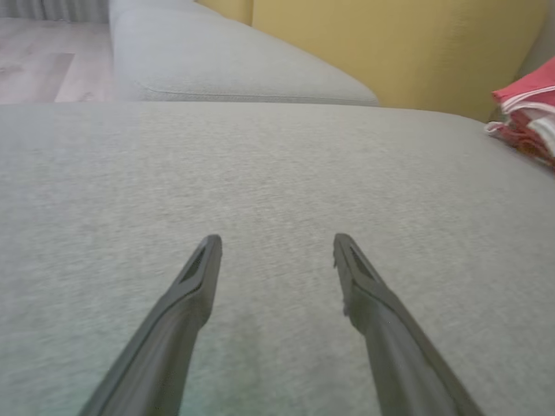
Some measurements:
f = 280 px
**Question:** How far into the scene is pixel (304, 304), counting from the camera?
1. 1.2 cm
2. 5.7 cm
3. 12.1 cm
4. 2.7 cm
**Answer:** 3

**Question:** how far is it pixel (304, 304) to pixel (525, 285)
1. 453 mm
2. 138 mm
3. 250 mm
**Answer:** 2

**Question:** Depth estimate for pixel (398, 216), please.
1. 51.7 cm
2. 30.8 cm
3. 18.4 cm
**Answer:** 3

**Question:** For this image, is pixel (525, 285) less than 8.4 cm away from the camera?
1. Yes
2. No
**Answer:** 2

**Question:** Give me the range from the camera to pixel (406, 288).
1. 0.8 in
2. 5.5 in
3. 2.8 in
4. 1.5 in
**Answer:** 2

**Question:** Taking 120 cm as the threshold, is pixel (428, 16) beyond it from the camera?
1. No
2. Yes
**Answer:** 1

